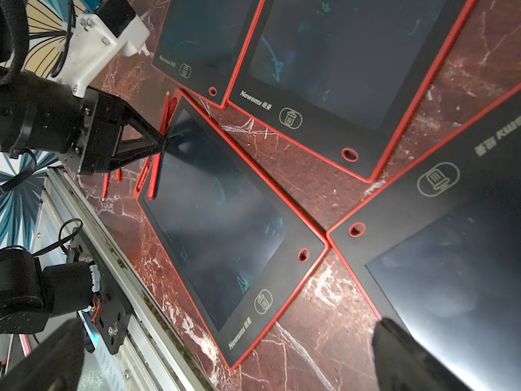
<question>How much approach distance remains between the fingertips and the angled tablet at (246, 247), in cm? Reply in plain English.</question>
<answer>The approach-axis offset between the TCP and the angled tablet at (246, 247) is 13.1 cm.</answer>
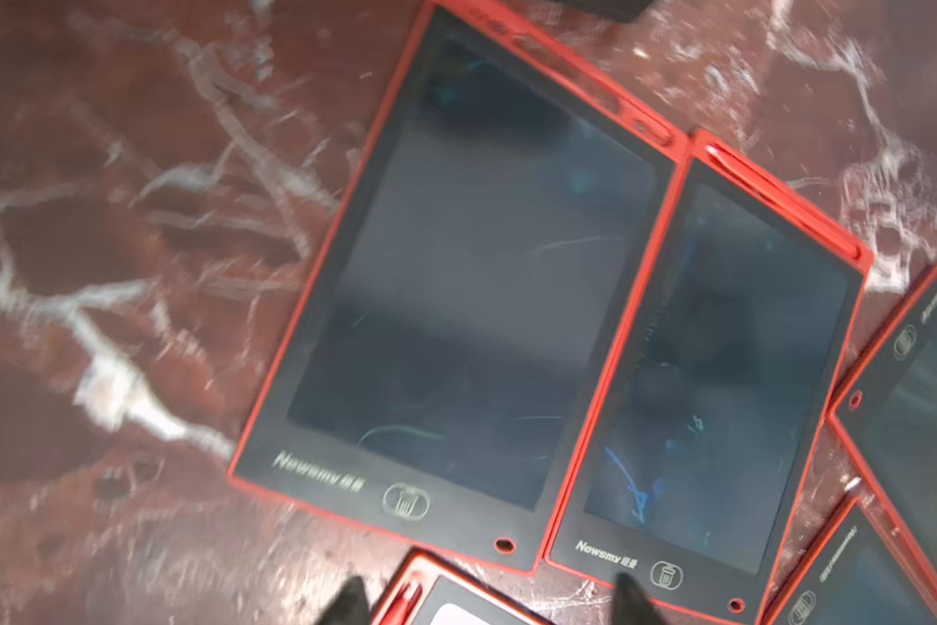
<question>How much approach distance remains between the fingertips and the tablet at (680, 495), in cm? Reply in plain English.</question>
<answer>The approach-axis offset between the TCP and the tablet at (680, 495) is 12.1 cm.</answer>
